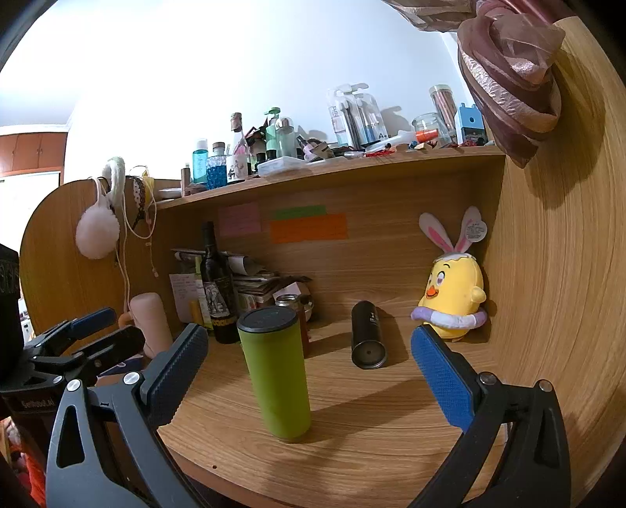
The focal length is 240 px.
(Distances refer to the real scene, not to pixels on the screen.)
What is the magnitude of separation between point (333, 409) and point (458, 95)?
758mm

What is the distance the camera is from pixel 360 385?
0.361 metres

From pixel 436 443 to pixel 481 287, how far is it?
30.5 centimetres

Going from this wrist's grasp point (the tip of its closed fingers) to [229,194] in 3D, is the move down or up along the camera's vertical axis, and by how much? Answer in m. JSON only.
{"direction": "up", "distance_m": 0.166}

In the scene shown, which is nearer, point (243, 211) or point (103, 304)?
point (103, 304)

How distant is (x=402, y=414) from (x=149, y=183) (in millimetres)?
728

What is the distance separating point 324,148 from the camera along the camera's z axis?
0.347 meters

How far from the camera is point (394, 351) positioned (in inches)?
17.57

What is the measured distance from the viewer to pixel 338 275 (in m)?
0.631

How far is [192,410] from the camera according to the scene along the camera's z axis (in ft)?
1.019

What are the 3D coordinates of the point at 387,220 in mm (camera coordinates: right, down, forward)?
(192, -96, 559)

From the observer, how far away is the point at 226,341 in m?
0.553

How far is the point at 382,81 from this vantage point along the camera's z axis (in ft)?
1.613

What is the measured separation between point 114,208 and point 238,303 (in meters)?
0.405

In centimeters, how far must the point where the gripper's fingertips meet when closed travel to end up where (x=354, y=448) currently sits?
23.4

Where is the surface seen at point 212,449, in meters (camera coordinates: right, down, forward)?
(-0.131, 0.259, 0.233)

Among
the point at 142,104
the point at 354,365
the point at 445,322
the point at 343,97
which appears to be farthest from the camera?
the point at 142,104

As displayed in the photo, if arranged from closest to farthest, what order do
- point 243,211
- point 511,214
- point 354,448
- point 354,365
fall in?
point 354,448, point 511,214, point 354,365, point 243,211

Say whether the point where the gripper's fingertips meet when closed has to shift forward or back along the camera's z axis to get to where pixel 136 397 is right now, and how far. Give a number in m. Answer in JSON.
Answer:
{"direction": "back", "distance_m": 0.074}

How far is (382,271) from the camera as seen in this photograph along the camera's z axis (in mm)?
590

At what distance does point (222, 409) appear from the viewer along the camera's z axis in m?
0.323

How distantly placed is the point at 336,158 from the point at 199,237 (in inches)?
22.15

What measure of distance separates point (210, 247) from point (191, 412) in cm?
36.4

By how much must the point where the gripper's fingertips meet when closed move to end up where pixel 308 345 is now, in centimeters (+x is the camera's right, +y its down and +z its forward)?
(-0.1, 15.8, 39.5)

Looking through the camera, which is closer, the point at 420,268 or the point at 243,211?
the point at 420,268

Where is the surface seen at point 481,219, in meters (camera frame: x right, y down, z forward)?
(0.369, -0.087, 0.415)

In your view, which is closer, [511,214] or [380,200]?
[511,214]
